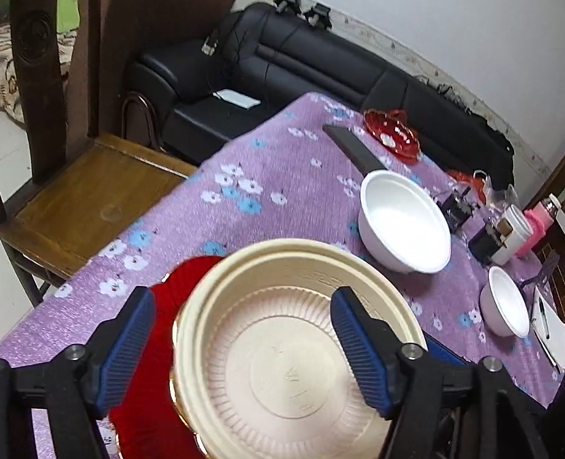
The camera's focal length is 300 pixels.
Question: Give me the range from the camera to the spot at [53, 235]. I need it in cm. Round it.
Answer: 45 centimeters.

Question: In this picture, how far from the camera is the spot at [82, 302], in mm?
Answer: 175 millimeters.

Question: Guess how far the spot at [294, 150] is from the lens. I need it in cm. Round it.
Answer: 43 centimeters.

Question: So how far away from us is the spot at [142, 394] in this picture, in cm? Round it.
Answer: 14 centimeters.

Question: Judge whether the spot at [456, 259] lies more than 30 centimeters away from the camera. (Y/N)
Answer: Y.

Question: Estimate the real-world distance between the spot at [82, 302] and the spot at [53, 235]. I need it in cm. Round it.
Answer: 41 centimeters.

